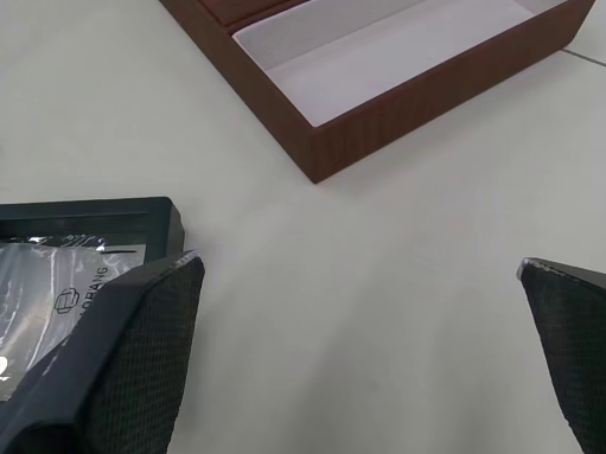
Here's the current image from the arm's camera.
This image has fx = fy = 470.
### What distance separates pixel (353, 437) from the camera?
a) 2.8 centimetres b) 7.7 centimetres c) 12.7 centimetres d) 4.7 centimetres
c

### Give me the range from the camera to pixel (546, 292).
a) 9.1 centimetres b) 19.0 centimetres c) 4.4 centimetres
a

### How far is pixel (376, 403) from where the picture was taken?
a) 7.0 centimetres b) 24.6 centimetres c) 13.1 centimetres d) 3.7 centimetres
c

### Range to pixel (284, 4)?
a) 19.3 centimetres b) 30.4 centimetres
a

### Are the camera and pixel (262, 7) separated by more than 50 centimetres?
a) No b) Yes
a

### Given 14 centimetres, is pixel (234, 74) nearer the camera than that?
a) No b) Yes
a

